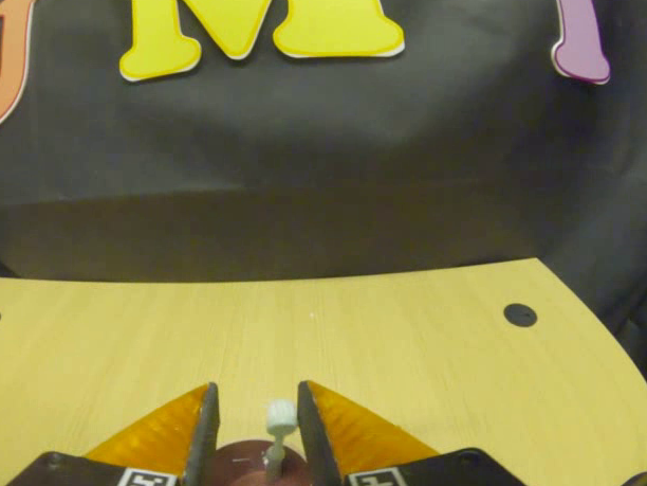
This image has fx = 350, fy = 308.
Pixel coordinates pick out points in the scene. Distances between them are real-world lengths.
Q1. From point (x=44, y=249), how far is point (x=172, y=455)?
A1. Approximately 52.4 cm

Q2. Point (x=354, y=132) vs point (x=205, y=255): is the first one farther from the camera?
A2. No

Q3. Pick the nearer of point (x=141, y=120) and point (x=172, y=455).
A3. Point (x=172, y=455)

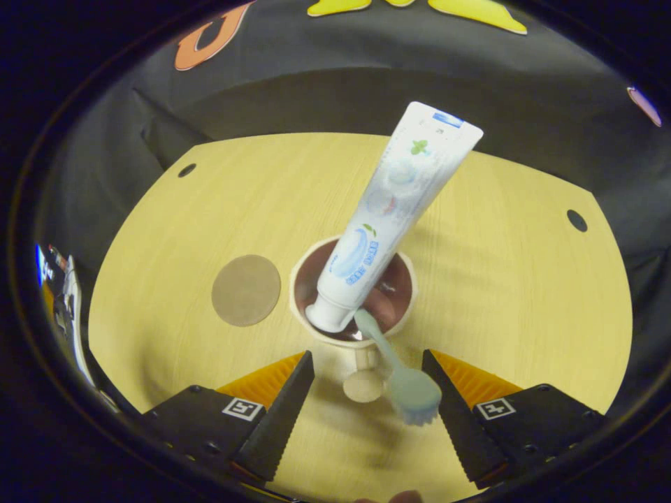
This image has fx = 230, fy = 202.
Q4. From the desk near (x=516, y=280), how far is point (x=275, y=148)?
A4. Approximately 46.4 cm

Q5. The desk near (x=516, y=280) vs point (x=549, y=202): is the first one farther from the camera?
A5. No

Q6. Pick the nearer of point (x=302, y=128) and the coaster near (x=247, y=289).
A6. The coaster near (x=247, y=289)

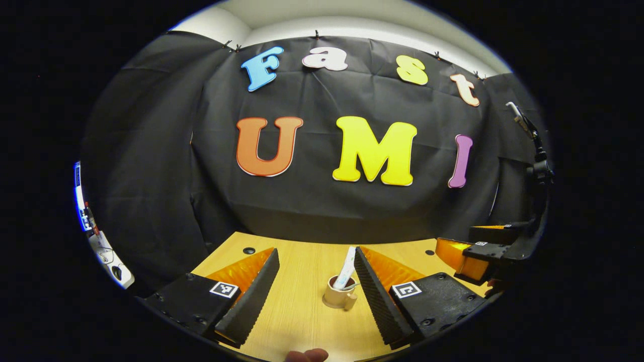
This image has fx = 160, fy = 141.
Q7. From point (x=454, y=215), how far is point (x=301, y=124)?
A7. Approximately 95.3 cm

